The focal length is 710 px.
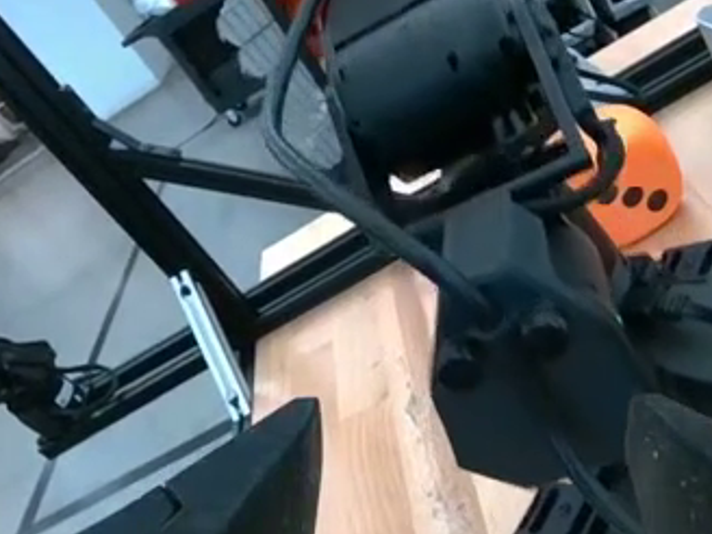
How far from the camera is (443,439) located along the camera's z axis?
481 mm

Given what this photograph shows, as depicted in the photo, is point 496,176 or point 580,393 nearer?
point 580,393

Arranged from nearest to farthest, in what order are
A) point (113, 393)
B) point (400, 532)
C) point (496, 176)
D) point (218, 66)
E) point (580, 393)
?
point (580, 393)
point (496, 176)
point (400, 532)
point (113, 393)
point (218, 66)

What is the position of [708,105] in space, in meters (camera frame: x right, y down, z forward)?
(0.312, -0.143, 0.604)

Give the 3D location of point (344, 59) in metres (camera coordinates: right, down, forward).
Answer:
(-0.003, -0.069, 0.240)

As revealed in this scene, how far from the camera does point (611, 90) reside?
655 millimetres

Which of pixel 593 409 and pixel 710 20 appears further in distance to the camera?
pixel 710 20

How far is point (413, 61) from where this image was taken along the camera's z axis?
22.9 cm

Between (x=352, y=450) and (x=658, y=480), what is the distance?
453 mm

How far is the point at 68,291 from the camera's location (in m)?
3.702

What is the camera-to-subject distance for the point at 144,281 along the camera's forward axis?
343.6cm

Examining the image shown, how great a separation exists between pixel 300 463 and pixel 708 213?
496 millimetres

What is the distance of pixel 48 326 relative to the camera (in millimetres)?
3484

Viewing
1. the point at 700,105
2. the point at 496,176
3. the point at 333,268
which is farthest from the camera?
the point at 333,268

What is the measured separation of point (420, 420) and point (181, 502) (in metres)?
0.453

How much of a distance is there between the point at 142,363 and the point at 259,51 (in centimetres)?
208.4

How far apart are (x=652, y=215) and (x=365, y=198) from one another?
0.346m

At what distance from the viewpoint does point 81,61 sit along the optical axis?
509.8cm

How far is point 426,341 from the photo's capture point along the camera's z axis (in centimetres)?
57.7

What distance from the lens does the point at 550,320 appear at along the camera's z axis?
0.177 metres

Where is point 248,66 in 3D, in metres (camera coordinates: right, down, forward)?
(-0.394, -0.746, 2.694)

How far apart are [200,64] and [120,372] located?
3513 millimetres
